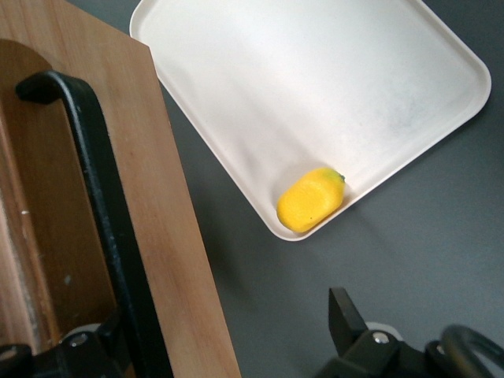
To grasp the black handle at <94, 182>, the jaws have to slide left.
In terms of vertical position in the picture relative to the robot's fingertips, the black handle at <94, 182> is further up.
